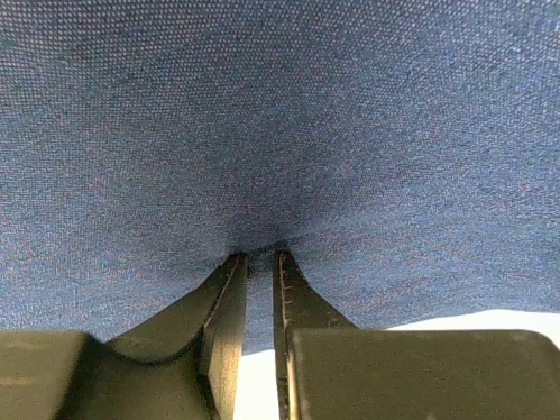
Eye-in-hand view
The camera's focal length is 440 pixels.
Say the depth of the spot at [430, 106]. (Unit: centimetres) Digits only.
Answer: 10.3
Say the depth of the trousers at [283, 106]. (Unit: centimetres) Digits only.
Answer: 10.0
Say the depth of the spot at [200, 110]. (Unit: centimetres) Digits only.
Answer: 9.8
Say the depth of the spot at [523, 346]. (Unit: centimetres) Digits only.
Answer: 3.4
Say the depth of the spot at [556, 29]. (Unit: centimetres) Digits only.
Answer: 8.5
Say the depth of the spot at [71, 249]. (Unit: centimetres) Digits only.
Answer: 13.6
